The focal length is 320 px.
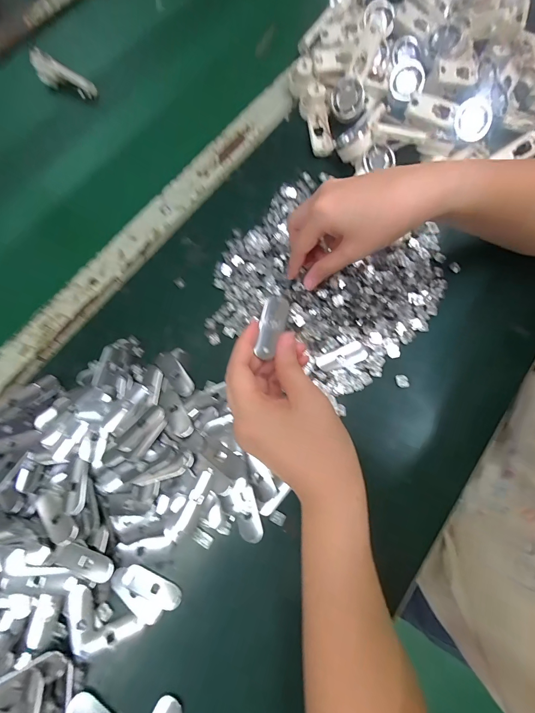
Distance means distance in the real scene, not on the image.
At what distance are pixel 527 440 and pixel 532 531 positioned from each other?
0.248ft

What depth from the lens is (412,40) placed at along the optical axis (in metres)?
0.397

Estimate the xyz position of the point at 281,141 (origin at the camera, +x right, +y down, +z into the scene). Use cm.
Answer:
(1.7, -27.5, 41.6)

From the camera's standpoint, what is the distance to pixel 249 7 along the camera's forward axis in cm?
56.4

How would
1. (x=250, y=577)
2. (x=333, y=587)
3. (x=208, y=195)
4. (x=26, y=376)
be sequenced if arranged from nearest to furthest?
(x=333, y=587), (x=250, y=577), (x=26, y=376), (x=208, y=195)

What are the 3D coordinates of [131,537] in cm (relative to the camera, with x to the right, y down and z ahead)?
(-12.0, 15.9, 28.2)

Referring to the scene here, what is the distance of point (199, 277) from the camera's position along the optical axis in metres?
0.362

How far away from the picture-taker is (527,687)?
18.1 centimetres

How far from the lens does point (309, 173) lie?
0.399m

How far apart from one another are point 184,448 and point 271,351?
133mm

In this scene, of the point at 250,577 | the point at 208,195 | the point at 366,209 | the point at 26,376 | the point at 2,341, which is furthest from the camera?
the point at 2,341

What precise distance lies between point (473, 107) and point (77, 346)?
0.513 metres

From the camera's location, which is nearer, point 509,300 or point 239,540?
point 239,540

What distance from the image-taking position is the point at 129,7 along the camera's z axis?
53.3 cm

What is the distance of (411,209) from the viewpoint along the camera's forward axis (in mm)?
242

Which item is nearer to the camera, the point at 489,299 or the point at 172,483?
the point at 172,483

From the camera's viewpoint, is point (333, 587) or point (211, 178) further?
point (211, 178)

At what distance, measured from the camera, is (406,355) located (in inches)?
13.03

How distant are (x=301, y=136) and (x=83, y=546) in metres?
0.504

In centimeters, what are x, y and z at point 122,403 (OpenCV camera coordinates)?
(-14.0, 4.5, 31.1)

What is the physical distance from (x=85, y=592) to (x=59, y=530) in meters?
0.055

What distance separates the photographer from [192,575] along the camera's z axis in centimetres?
27.7

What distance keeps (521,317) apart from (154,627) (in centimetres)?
44.0
